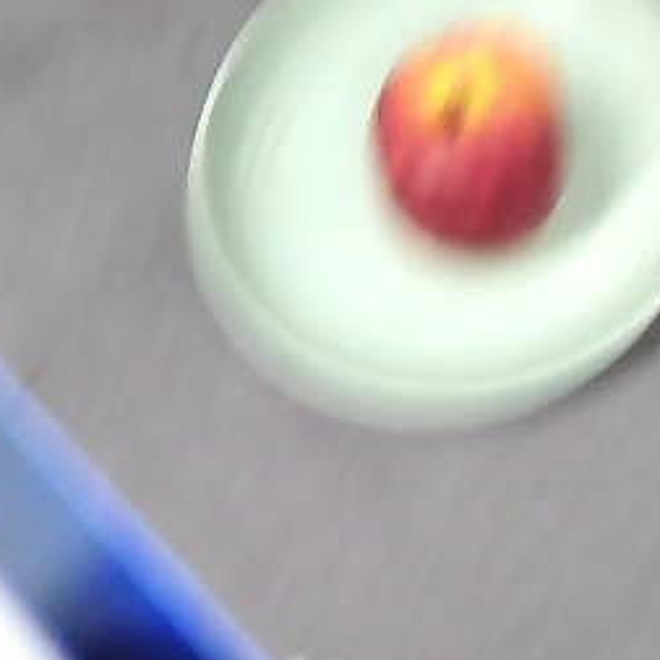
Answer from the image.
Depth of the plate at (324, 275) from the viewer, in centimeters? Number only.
46.4
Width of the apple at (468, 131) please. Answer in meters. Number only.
0.062
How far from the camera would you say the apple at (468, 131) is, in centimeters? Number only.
39.6
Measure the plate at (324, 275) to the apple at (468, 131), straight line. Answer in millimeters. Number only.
91
